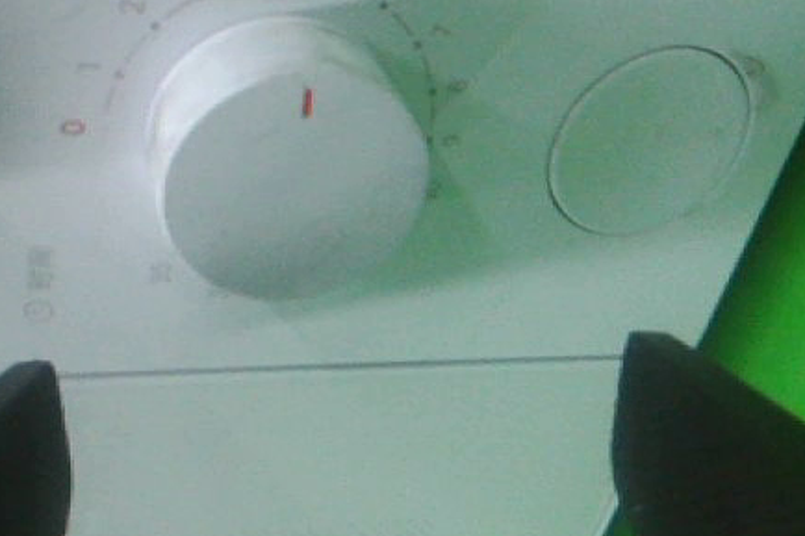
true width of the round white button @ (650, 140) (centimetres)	3
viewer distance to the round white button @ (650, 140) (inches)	6
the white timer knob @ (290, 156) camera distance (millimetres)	119
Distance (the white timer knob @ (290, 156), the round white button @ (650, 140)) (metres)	0.06
